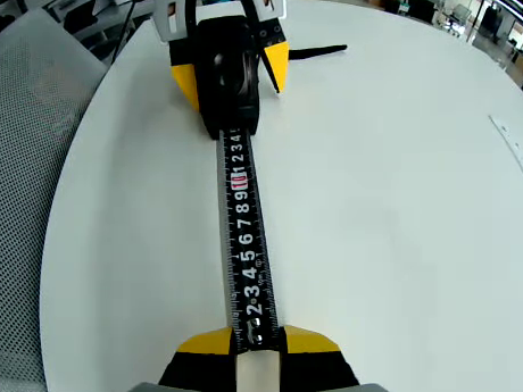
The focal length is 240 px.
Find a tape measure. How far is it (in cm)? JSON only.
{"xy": [254, 320], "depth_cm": 11.6}
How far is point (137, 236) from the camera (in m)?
0.152
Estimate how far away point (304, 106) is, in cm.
20.3
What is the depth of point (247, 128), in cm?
17.4
